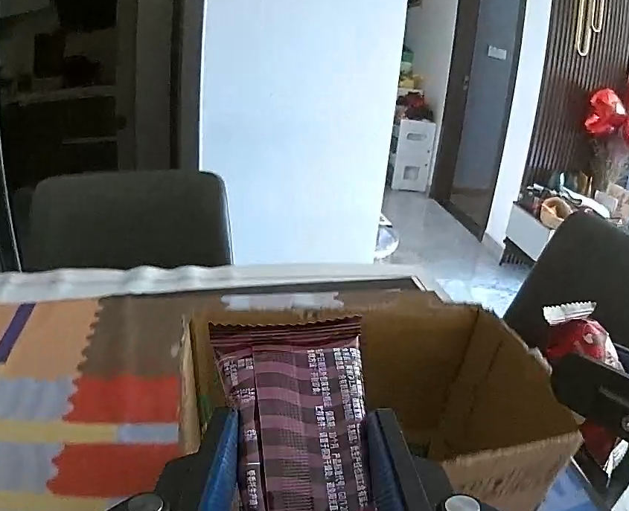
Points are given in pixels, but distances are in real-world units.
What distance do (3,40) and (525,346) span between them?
3977 millimetres

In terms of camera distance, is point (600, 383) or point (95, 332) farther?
point (95, 332)

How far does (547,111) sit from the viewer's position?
7.422ft

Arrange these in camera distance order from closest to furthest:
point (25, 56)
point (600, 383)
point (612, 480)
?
point (600, 383) < point (612, 480) < point (25, 56)

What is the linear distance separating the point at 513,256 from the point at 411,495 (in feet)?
9.134

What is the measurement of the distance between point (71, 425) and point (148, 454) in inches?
3.51

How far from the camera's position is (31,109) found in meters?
2.847

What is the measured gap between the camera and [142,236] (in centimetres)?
75.1

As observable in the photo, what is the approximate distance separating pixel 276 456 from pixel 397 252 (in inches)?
101.76

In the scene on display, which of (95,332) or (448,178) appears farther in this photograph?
(448,178)

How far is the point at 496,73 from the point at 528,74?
792 mm

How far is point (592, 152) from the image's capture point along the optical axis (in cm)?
237.7

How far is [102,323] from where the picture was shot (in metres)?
0.533

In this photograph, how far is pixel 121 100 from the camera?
148.1cm

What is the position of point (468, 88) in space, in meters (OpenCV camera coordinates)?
(1.224, -1.361, 3.351)

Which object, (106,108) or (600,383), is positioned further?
(106,108)

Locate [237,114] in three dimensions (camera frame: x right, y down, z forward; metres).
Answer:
(-0.228, -0.429, 1.327)

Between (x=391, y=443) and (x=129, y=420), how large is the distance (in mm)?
374

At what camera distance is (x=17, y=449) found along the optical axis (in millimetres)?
334

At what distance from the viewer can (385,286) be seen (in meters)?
0.685

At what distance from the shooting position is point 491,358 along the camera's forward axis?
337 mm

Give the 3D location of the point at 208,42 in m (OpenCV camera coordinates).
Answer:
(-0.303, -0.630, 1.214)

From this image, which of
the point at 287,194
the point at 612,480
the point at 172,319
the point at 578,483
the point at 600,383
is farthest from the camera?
the point at 287,194
